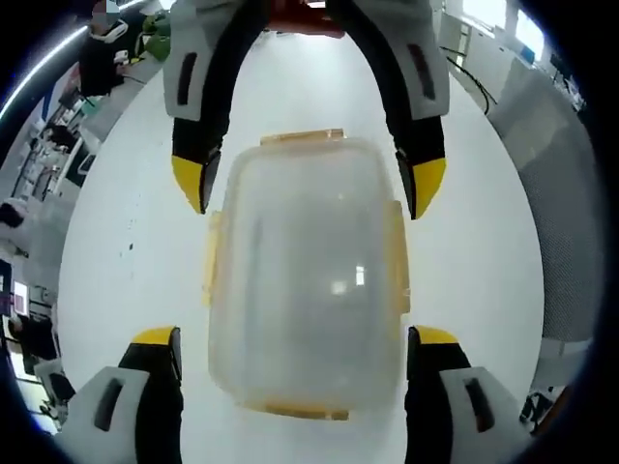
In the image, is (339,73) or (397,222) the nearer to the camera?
(397,222)

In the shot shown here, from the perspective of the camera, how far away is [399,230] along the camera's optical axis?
0.17 metres

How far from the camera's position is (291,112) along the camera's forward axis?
25.1 cm

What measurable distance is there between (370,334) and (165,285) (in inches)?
9.01

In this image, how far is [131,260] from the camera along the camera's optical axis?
229mm

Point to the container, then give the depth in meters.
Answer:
(306, 291), 0.172 meters

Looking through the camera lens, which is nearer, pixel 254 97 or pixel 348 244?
pixel 348 244

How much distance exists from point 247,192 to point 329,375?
0.20m

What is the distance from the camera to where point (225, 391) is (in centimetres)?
15.1

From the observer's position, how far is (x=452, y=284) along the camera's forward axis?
0.485 ft

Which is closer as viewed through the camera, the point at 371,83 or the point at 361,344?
the point at 361,344

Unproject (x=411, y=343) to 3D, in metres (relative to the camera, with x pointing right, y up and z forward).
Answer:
(0.058, -0.059, 0.087)

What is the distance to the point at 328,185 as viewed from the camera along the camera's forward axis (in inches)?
7.80

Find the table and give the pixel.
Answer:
[116, 280]

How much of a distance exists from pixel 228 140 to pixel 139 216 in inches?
7.43

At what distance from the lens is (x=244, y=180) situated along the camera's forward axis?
223mm

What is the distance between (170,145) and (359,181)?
334 millimetres

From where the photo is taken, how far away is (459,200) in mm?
170

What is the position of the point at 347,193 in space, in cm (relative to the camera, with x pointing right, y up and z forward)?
(4.3, 3.8, 19.2)
